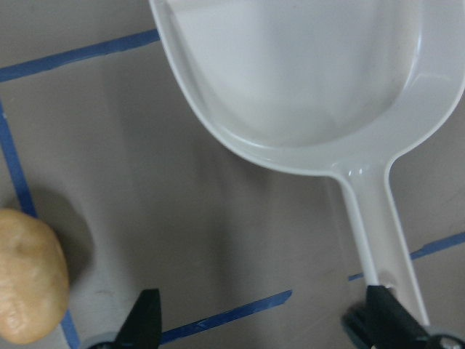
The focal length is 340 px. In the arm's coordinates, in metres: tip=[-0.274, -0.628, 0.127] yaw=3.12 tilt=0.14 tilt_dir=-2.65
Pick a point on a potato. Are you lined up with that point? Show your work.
Potato: at (34, 283)
Going straight down, the gripper lands at: (232, 237)
Offset right in the picture ≈ -0.136 m
Offset up in the picture ≈ -0.013 m
Picture right, in the arm's axes = (cos(yaw), sin(yaw)) = (cos(3.12), sin(3.12)) = (-1.000, 0.022)
Picture up, in the arm's axes = (-sin(yaw), cos(yaw)) = (-0.022, -1.000)
Move = offset right × picture right + offset up × picture up = -0.136 × (-1.000, 0.022) + (-0.013) × (-0.022, -1.000) = (0.136, 0.010) m
Goal = tip + move = (-0.274, -0.628) + (0.136, 0.010) = (-0.138, -0.618) m
Distance to move = √(0.136² + 0.010²) = 0.136 m
Lined up (within 0.02 m)? 0.136 ≥ 0.02, so no
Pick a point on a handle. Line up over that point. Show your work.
Handle: at (380, 240)
Going straight down, the gripper lands at: (232, 237)
Offset right in the picture ≈ 0.092 m
Offset up in the picture ≈ 0.010 m
Picture right, in the arm's axes = (cos(yaw), sin(yaw)) = (cos(3.12), sin(3.12)) = (-1.000, 0.022)
Picture up, in the arm's axes = (-sin(yaw), cos(yaw)) = (-0.022, -1.000)
Move = offset right × picture right + offset up × picture up = 0.092 × (-1.000, 0.022) + 0.010 × (-0.022, -1.000) = (-0.092, -0.008) m
Goal = tip + move = (-0.274, -0.628) + (-0.092, -0.008) = (-0.366, -0.636) m
Distance to move = √((-0.092)² + (-0.008)²) = 0.092 m
Lined up to begin with (within 0.02 m)? 0.092 ≥ 0.02, so no
